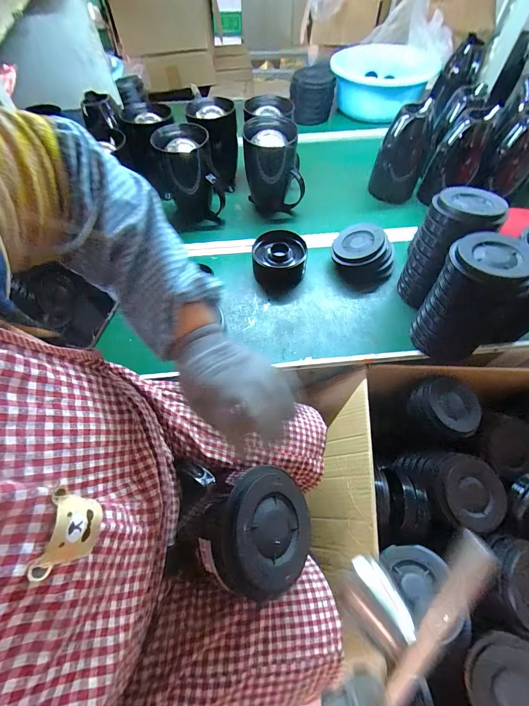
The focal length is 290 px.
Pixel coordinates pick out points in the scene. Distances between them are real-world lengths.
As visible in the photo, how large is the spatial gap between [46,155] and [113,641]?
364 mm

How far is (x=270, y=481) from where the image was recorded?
340 millimetres

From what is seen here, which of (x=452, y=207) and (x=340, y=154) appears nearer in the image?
(x=452, y=207)

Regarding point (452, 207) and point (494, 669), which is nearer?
point (494, 669)

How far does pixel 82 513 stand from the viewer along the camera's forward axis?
18.0cm

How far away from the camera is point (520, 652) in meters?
0.39

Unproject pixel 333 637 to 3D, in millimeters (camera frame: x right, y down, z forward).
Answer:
(78, 324, 333)

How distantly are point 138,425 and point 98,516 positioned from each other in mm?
132

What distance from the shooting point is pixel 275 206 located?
2.675 feet

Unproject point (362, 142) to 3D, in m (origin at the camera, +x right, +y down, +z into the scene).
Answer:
(0.332, -0.712, 1.003)

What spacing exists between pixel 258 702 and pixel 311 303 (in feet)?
1.96

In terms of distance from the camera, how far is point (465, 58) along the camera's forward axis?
3.206 ft

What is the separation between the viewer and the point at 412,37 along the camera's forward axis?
5.183ft

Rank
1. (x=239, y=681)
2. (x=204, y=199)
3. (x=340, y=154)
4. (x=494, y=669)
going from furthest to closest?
(x=340, y=154) > (x=204, y=199) > (x=494, y=669) > (x=239, y=681)

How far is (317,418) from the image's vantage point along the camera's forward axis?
47.9 cm

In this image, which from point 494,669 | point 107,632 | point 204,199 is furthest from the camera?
point 204,199

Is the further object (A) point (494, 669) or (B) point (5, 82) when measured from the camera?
(B) point (5, 82)

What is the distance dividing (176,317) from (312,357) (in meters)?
0.35

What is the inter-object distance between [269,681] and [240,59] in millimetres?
2477

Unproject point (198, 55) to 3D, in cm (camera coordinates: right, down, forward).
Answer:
(-31.1, -139.5, 139.2)

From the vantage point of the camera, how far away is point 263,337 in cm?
61.7

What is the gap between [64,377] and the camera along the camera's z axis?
0.766ft

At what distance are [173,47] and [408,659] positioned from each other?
211.1 centimetres
